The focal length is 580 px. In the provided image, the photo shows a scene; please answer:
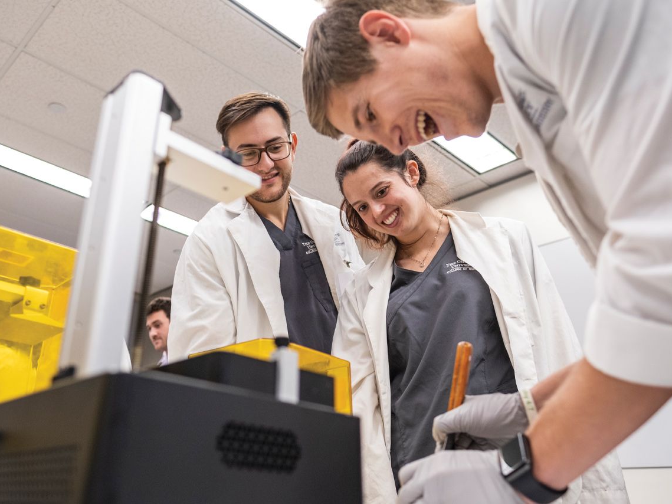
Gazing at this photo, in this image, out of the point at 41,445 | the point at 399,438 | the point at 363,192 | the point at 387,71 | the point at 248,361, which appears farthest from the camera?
the point at 363,192

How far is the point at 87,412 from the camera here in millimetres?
455

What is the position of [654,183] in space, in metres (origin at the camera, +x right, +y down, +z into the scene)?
(0.28, -0.06, 0.53)

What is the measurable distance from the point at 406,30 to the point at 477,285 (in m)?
0.78

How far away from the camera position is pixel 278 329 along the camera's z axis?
4.95 feet

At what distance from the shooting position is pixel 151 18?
7.98ft

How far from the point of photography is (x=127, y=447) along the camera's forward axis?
0.45 meters

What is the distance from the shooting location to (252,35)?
2.55m

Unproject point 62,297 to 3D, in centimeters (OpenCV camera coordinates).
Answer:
(-60, 10, 126)

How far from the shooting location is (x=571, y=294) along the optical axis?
10.6 ft

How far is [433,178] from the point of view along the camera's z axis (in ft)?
5.86

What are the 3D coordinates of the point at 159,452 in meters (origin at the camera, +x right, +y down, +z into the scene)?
(-0.14, 0.16, 0.47)

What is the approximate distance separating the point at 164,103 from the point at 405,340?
977 millimetres

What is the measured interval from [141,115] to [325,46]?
402 mm

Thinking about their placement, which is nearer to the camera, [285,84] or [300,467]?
[300,467]

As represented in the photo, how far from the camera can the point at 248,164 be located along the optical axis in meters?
1.73

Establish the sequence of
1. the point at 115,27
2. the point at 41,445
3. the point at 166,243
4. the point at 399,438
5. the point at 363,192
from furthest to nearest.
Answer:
the point at 166,243 → the point at 115,27 → the point at 363,192 → the point at 399,438 → the point at 41,445

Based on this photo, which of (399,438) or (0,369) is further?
(399,438)

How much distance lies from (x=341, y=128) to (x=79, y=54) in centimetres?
209

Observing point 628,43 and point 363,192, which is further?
point 363,192

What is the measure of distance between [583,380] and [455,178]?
10.6 feet

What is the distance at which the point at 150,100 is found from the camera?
0.61 meters

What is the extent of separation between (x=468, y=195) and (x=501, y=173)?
1.14 ft
